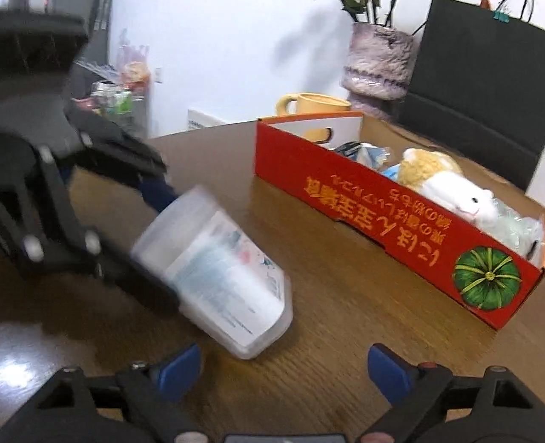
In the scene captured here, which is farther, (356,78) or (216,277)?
(356,78)

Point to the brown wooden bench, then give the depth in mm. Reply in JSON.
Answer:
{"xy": [349, 306], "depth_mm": 222}

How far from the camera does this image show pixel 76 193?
0.327 meters

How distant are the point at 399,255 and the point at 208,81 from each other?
1107mm

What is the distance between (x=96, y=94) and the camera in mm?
1554

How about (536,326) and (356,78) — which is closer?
(536,326)

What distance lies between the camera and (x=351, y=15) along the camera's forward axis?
510 millimetres

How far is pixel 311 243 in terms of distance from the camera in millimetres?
285

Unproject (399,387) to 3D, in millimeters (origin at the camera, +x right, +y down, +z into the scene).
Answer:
(45, 57, 93)

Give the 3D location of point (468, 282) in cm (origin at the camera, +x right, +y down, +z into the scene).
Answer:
(16.2, 4.5, 22.2)

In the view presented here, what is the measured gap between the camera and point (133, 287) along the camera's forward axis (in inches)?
5.25

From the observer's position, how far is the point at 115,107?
1.465 metres

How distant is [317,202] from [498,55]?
37.9 cm

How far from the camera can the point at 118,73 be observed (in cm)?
158.6

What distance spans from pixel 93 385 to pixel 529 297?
1.264 ft

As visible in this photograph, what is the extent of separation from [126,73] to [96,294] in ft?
5.766

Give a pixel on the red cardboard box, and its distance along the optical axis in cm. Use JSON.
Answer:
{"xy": [375, 208], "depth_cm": 27.6}

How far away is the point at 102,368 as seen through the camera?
15.5cm

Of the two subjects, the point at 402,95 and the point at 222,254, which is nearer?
the point at 222,254
